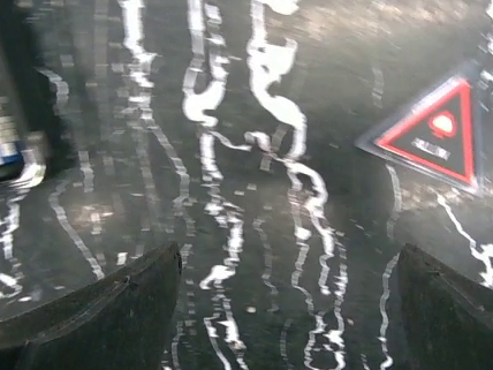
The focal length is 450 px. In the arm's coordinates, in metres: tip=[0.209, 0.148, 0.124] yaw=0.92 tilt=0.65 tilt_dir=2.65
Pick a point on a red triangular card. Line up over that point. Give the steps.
Red triangular card: at (434, 131)
Going straight down, the gripper lands at: (312, 189)
Error right in the picture ≈ 0.063 m
Error up in the picture ≈ 0.034 m
Picture right, in the arm's axes = (cos(yaw), sin(yaw)) = (cos(0.92), sin(0.92)) = (0.606, 0.796)
Picture up, in the arm's axes = (-sin(yaw), cos(yaw)) = (-0.796, 0.606)
Move = error right * picture right + error up * picture up = 0.063 * (0.606, 0.796) + 0.034 * (-0.796, 0.606) = (0.011, 0.071) m
New position = tip + move = (0.209, 0.148) + (0.011, 0.071) = (0.220, 0.219) m
Distance to move = sqrt(0.011^2 + 0.071^2) = 0.072 m
Lined up before moving (within 0.02 m)? 0.072 >= 0.02, so no
